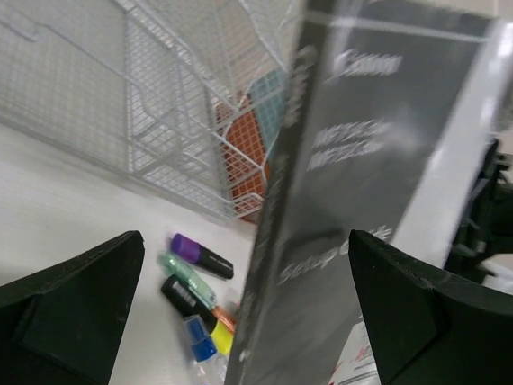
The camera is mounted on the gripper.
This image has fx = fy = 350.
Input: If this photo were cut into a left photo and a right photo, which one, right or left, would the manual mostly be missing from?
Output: left
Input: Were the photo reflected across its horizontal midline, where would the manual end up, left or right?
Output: right
